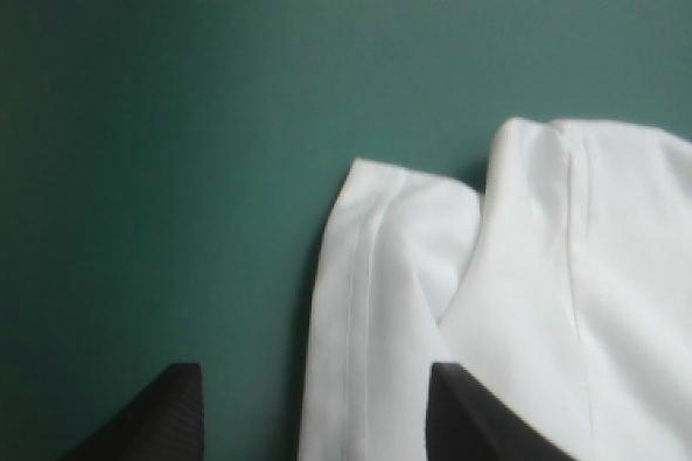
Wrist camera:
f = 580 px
Euclidean distance, fingertips → the fabric at column 547, row 285? No need to be exact. Tell me briefly.
Approximately 15 cm.

